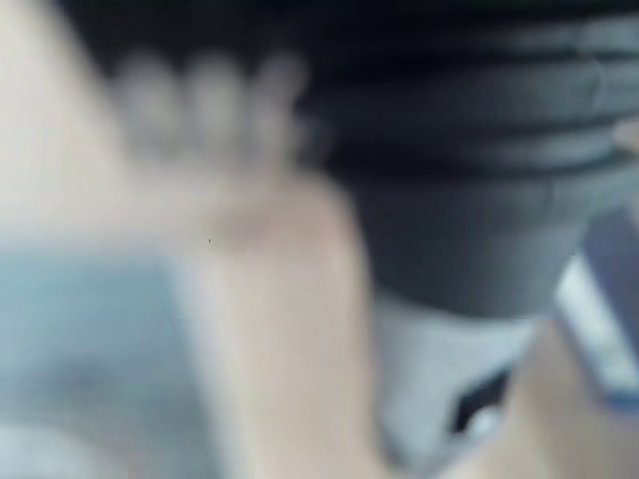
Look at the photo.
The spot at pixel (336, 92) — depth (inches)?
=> 2.5 inches
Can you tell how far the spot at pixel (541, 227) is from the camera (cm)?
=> 6.8 centimetres
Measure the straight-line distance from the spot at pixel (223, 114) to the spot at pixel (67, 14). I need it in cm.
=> 3.8 centimetres
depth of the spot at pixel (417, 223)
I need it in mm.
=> 66 millimetres
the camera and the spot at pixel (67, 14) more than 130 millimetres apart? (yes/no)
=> No
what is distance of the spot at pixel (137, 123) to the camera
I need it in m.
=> 0.089 metres
